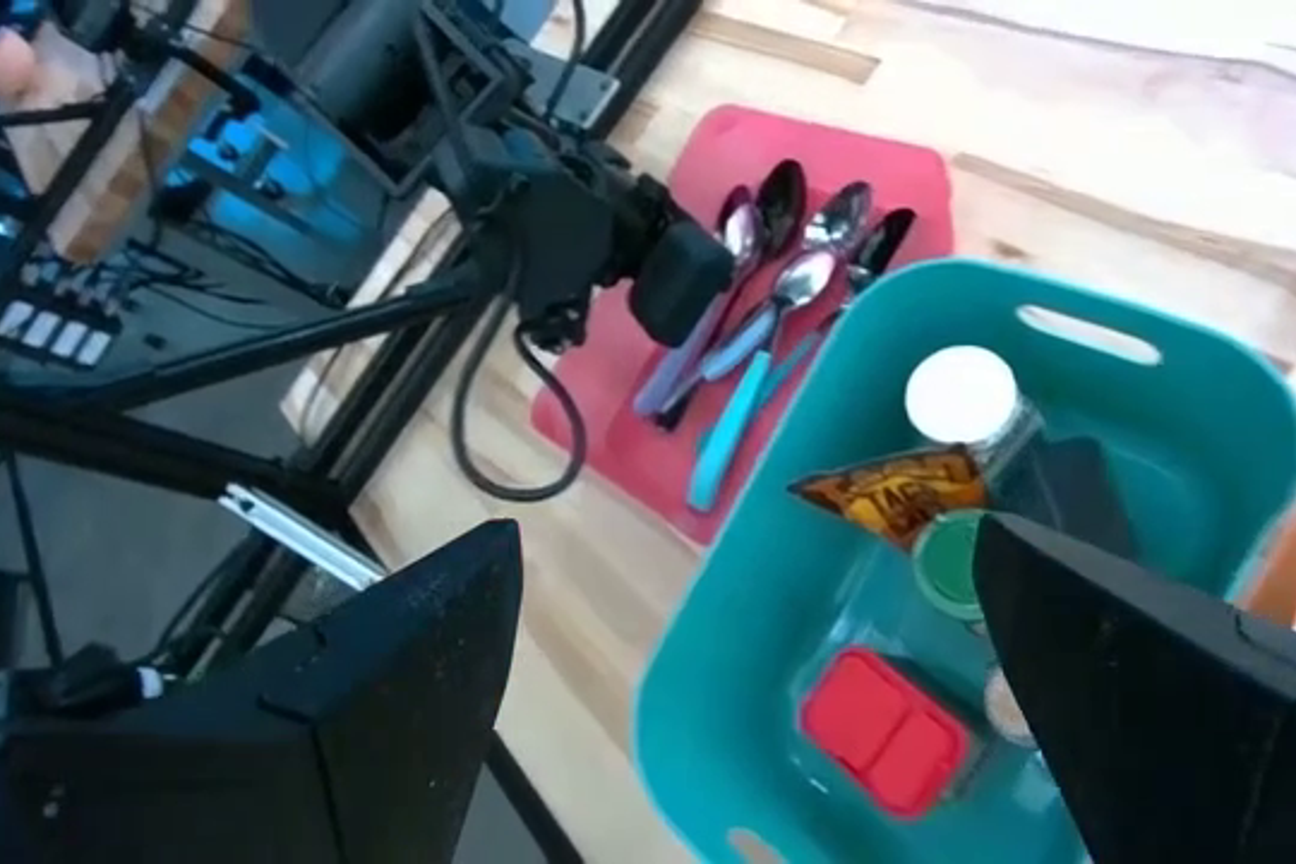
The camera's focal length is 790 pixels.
[request] Would cropping away the left half of the photo leave the part of the red rectangular box at pixel [882, 726] in it?
[reply] Yes.
[request] Does hugging the right side of the frame give less or more clearance from the brown-and-orange snack packet at pixel [894, 495] than hugging the left side?
[reply] Less.
[request] To keep the brown-and-orange snack packet at pixel [894, 495] in view, which half of the photo should you cover, the right or left?
[reply] Left.
